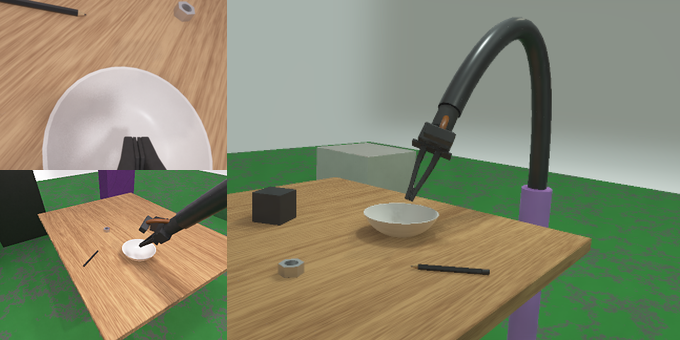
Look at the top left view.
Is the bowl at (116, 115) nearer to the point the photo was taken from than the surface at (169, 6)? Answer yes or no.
yes

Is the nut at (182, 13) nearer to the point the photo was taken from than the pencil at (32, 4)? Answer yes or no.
no

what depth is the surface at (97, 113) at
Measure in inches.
7.4 in

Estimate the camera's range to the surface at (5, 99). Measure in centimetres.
17.9 cm

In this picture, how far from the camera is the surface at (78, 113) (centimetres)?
17.2 cm

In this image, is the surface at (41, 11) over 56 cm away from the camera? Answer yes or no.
no

